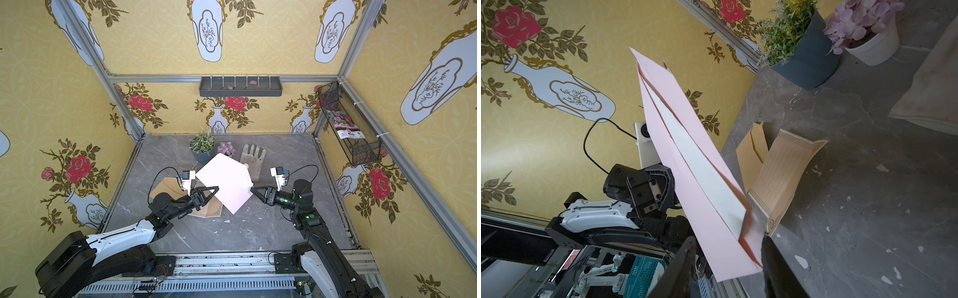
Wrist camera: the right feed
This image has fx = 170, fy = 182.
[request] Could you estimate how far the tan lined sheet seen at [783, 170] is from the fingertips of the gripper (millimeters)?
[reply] 327 mm
